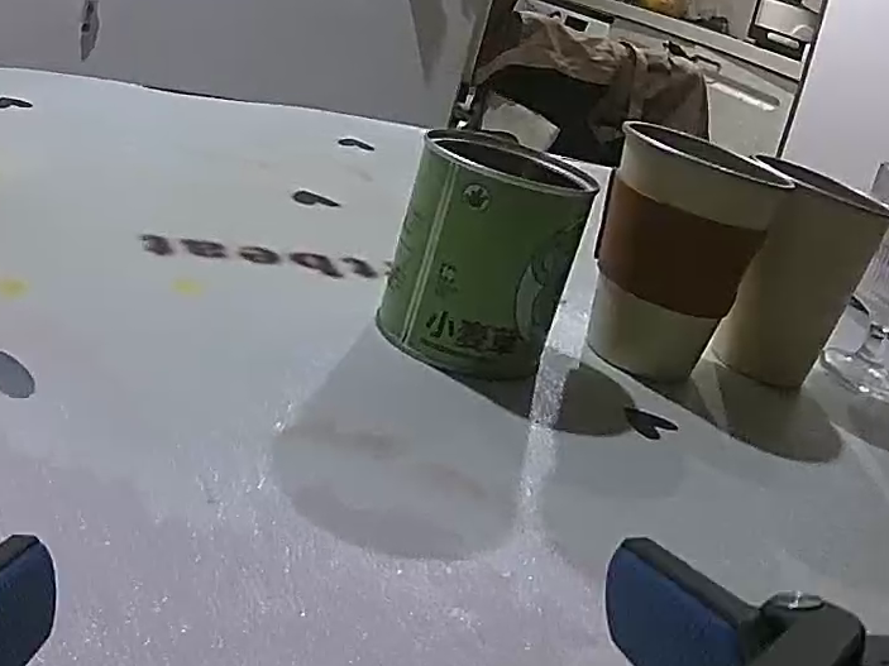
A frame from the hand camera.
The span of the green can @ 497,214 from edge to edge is 2.6 in.
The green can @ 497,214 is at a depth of 13.4 in.
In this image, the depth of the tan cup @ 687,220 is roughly 14.5 in.
